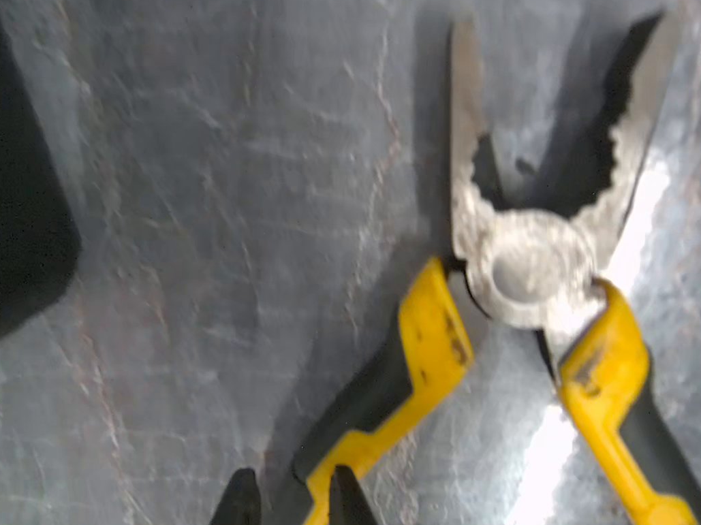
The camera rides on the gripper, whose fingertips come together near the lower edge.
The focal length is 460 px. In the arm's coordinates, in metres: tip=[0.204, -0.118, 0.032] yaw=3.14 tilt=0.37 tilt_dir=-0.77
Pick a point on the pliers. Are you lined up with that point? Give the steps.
Pliers: at (532, 265)
Where the gripper would land: (310, 473)
Offset right in the image ≈ 0.041 m
Offset up in the image ≈ 0.049 m
Image right, in the arm's axes = (cos(yaw), sin(yaw)) = (cos(3.14), sin(3.14)) = (-1.000, 0.002)
Image up, in the arm's axes = (-sin(yaw), cos(yaw)) = (-0.002, -1.000)
Move = offset right × image right + offset up × image up = 0.041 × (-1.000, 0.002) + 0.049 × (-0.002, -1.000) = (-0.041, -0.049) m
Target = tip + move = (0.204, -0.118) + (-0.041, -0.049) = (0.163, -0.167) m
Length of the move = √((-0.041)² + (-0.049)²) = 0.064 m
Lined up (within 0.02 m)? 0.064 ≥ 0.02, so no
